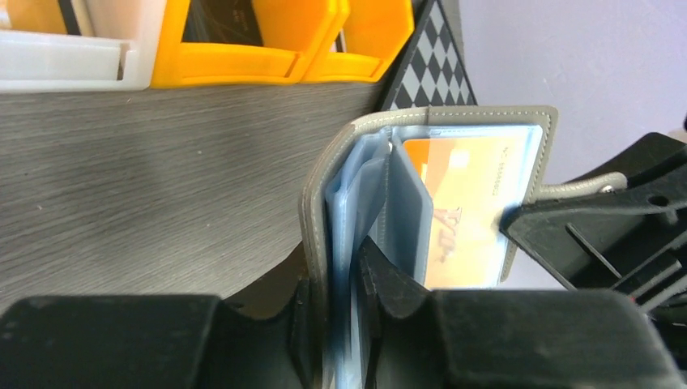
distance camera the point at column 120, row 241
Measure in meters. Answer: 0.21 meters.
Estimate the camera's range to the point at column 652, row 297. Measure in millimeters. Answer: 187 millimeters.
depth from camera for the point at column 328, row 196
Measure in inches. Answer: 4 inches.
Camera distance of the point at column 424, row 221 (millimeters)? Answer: 122 millimeters.
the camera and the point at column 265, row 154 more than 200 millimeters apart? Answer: Yep.
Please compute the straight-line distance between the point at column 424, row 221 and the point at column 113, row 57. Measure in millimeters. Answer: 168 millimeters.
